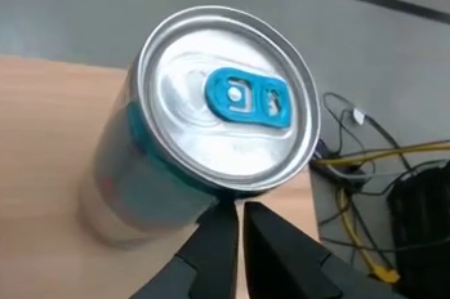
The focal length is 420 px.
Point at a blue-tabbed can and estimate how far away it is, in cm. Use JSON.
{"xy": [199, 134], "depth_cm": 10.3}
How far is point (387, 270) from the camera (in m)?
1.49
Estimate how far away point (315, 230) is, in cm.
43.6
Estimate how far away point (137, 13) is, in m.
1.43
